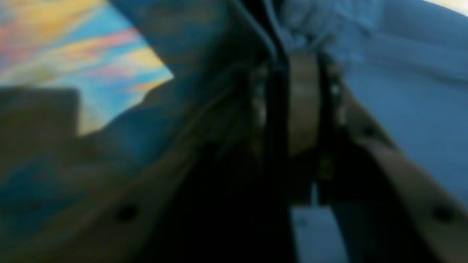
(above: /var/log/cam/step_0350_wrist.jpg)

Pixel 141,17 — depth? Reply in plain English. The camera depth at pixel 141,17 is 16.9 cm.
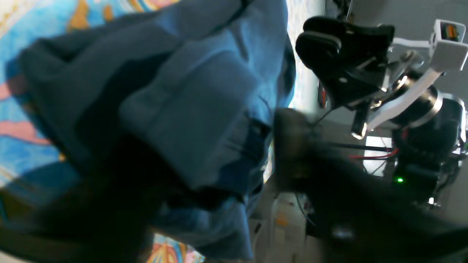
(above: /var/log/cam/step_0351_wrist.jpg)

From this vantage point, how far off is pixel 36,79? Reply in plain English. The camera is separated from pixel 36,79 by 7.1 cm.
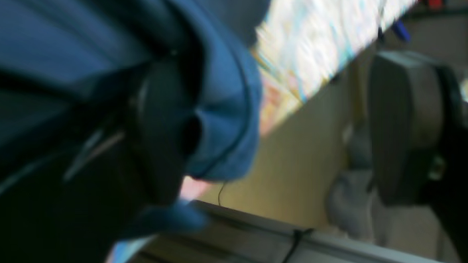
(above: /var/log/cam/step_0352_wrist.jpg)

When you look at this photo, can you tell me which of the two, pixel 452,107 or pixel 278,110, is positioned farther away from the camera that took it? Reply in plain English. Of the pair pixel 452,107 and pixel 278,110, the one farther out is pixel 278,110.
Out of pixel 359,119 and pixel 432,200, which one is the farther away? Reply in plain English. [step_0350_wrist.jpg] As for pixel 359,119 and pixel 432,200, the farther away is pixel 359,119.
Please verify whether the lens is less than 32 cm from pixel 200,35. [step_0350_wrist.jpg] Yes
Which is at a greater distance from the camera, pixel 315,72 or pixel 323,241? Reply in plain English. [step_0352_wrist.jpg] From the camera's viewpoint, the farther of pixel 315,72 and pixel 323,241 is pixel 315,72.
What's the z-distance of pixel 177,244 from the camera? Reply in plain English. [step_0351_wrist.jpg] Along the camera's viewing axis, pixel 177,244 is 15.0 cm out.
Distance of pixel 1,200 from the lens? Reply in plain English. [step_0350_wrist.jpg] The camera depth at pixel 1,200 is 17.5 cm.
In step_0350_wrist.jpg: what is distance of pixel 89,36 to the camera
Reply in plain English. Pixel 89,36 is at a depth of 16.8 cm.
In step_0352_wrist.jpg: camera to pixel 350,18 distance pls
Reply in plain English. Looking through the camera, pixel 350,18 is about 34.7 cm away.
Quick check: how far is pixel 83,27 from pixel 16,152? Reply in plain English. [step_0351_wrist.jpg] The distance of pixel 83,27 from pixel 16,152 is about 5.4 cm.
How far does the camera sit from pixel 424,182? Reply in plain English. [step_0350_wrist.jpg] From the lens, pixel 424,182 is about 6.7 cm away.
